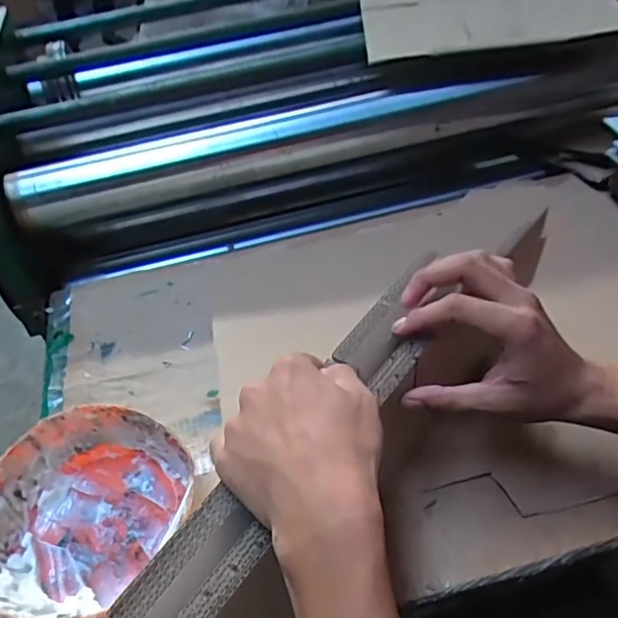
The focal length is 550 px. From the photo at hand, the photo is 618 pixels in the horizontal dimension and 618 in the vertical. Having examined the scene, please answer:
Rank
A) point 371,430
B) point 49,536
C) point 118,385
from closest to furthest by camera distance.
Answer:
point 371,430 → point 49,536 → point 118,385

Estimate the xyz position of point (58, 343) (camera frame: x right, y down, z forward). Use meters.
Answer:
(-0.298, 0.045, 0.650)

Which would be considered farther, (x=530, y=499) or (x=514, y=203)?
(x=514, y=203)

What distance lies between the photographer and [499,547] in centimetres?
42.7

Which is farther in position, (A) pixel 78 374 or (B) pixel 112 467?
(A) pixel 78 374

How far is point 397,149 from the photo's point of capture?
2.576ft

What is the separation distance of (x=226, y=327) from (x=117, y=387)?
0.14 meters

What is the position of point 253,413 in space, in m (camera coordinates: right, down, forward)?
(-0.032, 0.060, 0.306)

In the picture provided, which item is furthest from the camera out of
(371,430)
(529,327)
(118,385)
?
(118,385)

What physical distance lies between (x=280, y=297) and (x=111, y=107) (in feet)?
1.16

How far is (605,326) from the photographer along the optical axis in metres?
0.59

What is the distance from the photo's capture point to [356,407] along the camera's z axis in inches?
11.93

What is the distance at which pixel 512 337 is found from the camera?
0.36 m

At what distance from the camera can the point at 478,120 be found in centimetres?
78.1

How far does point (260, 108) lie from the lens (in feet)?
2.91

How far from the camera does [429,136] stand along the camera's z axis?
781 millimetres

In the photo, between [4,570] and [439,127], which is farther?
[439,127]

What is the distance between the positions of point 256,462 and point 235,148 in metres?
0.53

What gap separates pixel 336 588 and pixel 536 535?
26.4 centimetres

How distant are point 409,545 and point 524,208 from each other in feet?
1.66

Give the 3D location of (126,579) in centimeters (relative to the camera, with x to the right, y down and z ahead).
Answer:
(-14.8, 22.0, 41.9)

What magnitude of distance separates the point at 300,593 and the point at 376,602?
0.04 meters

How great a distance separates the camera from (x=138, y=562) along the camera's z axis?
431 mm
